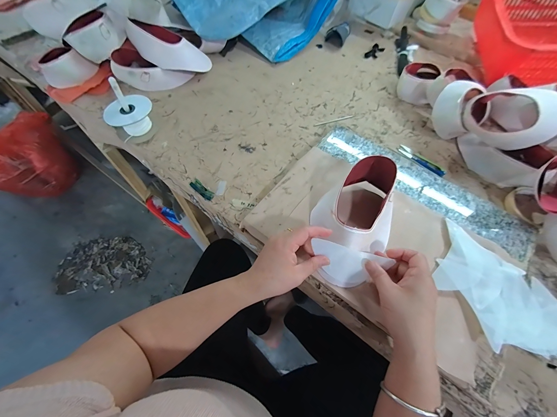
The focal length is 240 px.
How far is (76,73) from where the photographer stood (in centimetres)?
55.4

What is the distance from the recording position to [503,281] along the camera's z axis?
351 mm

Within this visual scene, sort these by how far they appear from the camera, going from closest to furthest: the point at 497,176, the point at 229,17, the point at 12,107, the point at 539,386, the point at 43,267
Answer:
the point at 539,386 → the point at 497,176 → the point at 229,17 → the point at 43,267 → the point at 12,107

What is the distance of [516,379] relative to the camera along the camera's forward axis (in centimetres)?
32.1

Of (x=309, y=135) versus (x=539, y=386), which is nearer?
(x=539, y=386)

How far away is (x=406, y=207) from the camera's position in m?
0.422

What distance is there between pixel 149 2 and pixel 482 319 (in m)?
0.841

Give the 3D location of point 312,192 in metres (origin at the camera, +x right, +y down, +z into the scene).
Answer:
(0.060, -0.029, 0.435)

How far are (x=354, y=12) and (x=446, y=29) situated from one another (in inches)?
9.91

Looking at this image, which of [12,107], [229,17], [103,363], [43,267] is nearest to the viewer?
[103,363]

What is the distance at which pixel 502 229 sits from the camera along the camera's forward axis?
0.407m

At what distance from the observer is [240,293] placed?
0.322 meters

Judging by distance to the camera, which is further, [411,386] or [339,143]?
[339,143]

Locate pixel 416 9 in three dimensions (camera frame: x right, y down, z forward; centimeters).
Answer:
(39.4, -57.2, 69.7)

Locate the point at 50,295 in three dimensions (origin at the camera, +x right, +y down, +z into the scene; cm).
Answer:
(-95.4, 36.5, 101.9)

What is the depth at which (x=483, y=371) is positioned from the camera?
308 millimetres

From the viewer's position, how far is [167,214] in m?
0.972

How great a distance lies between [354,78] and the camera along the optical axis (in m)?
0.623

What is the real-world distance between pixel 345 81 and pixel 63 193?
1419mm

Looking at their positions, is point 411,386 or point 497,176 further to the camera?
point 497,176

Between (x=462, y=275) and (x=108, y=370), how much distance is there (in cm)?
46.0

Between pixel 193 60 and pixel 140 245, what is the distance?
0.894 m

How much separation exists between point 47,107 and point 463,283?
1792mm
